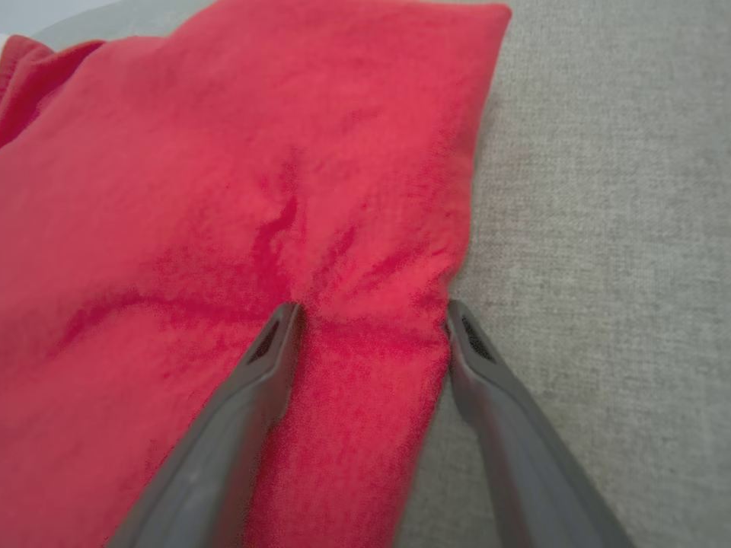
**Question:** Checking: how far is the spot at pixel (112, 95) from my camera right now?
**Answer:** 130 millimetres

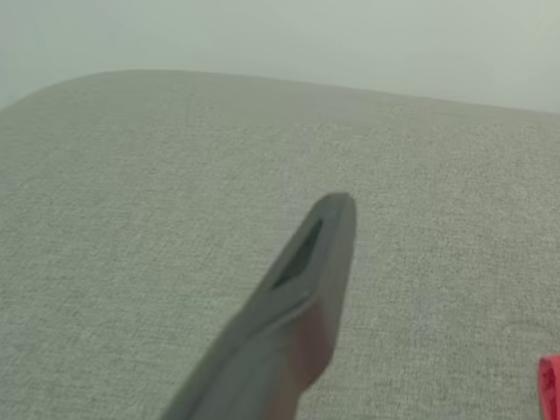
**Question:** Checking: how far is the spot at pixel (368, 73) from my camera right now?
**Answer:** 622 millimetres

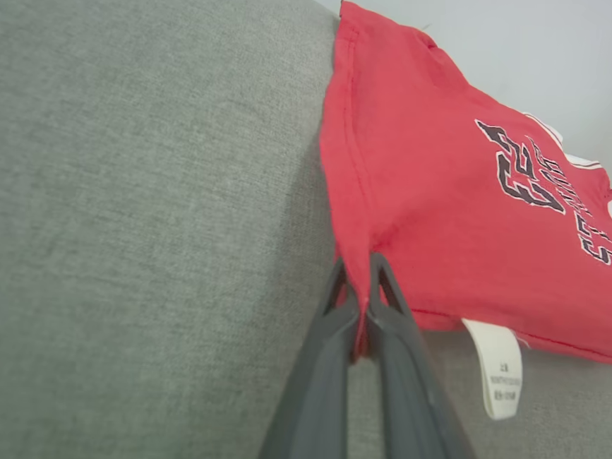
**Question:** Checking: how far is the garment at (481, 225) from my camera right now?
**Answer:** 184 millimetres

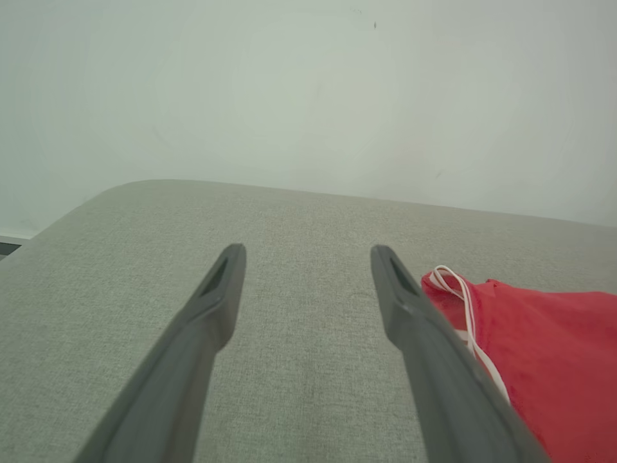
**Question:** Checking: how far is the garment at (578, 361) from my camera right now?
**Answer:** 214 millimetres

